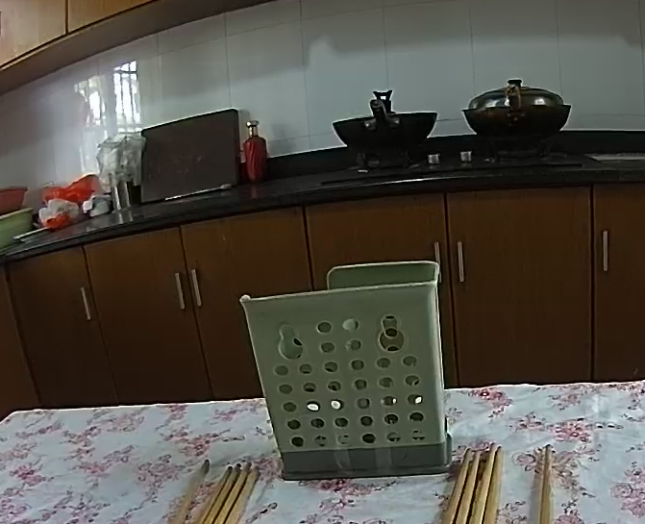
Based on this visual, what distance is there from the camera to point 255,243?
5.249ft

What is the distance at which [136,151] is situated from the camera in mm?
2178

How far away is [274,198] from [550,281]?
745mm

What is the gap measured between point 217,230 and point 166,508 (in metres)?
1.259

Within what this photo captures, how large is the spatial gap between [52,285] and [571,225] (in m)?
1.562

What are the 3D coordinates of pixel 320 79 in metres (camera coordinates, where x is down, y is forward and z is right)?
(-0.640, 2.028, -0.034)

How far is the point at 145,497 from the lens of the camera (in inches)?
16.48

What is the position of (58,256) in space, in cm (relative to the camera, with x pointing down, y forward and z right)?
(-6.0, 178.2, -85.5)

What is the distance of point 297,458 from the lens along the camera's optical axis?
0.410 metres

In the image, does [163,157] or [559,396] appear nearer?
[559,396]

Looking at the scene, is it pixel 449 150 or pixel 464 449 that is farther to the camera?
pixel 449 150

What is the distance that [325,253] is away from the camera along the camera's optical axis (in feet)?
5.108

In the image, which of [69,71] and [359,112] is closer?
[359,112]

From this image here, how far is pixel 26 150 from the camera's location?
240.6 cm

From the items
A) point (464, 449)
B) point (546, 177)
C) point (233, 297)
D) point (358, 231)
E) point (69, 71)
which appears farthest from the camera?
point (69, 71)

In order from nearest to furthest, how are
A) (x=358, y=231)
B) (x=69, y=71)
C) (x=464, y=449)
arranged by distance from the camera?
(x=464, y=449) → (x=358, y=231) → (x=69, y=71)

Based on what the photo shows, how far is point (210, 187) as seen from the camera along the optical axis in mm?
2105

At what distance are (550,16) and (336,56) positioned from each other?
2.377 ft

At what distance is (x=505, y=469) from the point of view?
37.6 cm

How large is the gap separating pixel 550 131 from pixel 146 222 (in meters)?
1.166

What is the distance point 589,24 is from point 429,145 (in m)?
0.697

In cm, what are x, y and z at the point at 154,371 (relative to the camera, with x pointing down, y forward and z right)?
(30.8, 176.7, -52.8)

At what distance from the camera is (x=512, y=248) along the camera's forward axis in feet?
4.695
